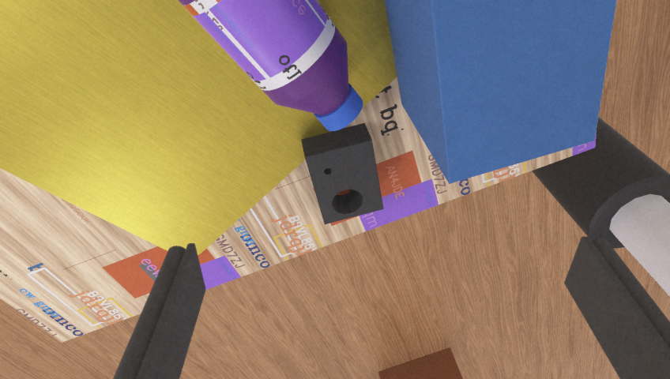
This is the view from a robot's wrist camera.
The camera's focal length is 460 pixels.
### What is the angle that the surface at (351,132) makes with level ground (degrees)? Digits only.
90

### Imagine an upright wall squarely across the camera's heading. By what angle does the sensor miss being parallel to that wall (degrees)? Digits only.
51

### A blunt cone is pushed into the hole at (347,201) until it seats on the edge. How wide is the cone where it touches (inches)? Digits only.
1.0

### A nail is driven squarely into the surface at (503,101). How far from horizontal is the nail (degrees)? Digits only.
90

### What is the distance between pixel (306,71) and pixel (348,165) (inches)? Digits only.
3.9

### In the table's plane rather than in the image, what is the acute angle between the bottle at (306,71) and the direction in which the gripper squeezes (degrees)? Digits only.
55

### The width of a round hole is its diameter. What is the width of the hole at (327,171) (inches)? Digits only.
0.2

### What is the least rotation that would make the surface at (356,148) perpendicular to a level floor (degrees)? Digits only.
88

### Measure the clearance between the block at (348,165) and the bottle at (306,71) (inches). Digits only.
0.9

